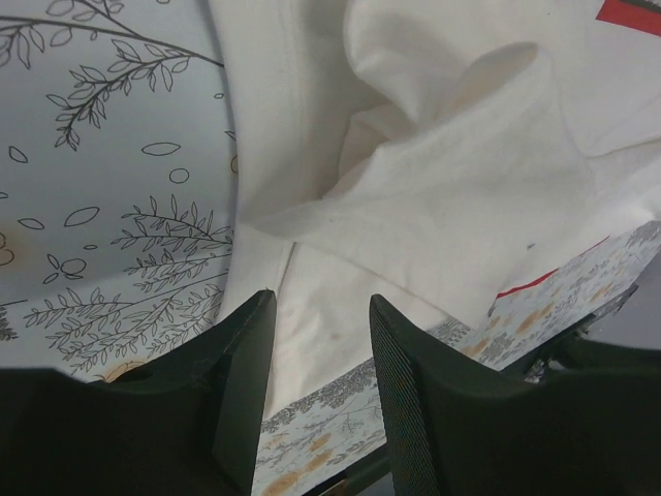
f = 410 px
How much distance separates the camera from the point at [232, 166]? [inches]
About 5.6 inches.
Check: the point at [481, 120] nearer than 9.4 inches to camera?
Yep.
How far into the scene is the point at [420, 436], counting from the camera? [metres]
About 0.068 metres.
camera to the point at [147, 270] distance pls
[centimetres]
About 14.8 centimetres.
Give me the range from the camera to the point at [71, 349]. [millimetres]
About 149 millimetres.
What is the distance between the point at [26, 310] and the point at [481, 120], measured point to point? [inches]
About 6.4 inches.
